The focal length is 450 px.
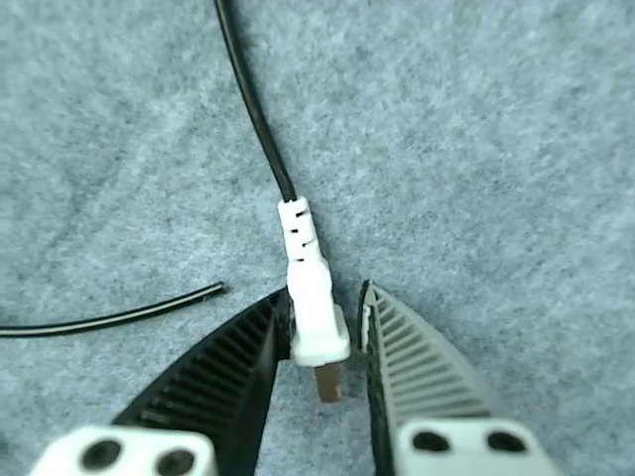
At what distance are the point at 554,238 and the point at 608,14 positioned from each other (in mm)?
53

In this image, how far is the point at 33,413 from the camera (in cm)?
14.2

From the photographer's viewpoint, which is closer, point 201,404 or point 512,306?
point 201,404

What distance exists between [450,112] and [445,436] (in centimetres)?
7.0

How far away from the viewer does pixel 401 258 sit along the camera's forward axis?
4.72 inches

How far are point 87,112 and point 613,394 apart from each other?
168 millimetres

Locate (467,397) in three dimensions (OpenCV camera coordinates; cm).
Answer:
(2.8, 3.0, 8.4)

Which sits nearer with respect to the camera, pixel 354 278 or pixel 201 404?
pixel 201 404

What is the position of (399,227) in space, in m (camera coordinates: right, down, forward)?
(0.021, -0.003, 0.116)

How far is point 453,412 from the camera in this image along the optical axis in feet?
0.27

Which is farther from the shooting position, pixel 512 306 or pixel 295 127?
pixel 512 306

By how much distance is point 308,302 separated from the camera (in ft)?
0.38

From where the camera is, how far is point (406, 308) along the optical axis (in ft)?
0.36

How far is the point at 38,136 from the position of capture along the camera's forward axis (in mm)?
107

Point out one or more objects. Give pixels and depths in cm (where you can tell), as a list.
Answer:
- white two-prong plug (316, 306): 11.4 cm
- black cord (252, 109)

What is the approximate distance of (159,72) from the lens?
10.2 centimetres

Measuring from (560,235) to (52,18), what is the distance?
131 millimetres

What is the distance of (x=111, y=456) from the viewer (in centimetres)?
7.3
